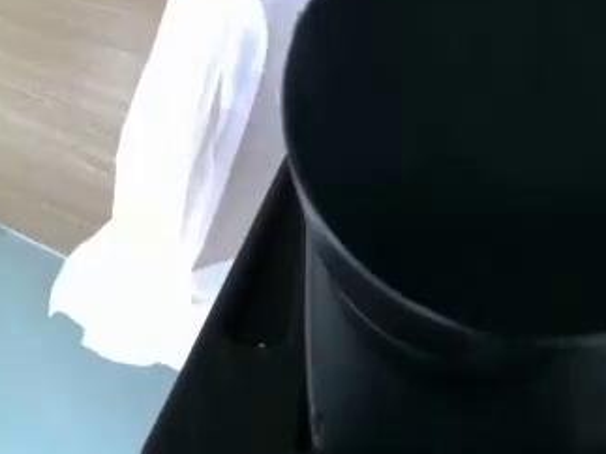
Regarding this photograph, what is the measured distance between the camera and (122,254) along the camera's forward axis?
367mm

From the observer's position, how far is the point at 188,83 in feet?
1.352

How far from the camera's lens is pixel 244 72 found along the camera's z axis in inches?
16.25

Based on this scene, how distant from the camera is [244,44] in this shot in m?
0.410

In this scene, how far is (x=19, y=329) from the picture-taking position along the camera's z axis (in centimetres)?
119.8

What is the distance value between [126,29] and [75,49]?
0.146 ft

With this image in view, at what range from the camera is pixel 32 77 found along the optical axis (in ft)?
1.581

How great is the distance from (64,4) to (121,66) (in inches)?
3.28

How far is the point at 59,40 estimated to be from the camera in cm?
48.0

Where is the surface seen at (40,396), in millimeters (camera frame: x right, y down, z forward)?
(-461, 299, 1161)

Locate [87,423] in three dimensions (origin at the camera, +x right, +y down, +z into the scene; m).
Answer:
(-0.367, 0.336, 1.122)

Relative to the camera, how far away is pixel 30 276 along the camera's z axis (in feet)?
3.978

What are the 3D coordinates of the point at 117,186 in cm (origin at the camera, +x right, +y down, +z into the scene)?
(-11.4, -2.6, 39.4)

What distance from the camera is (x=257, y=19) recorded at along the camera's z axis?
0.407 m
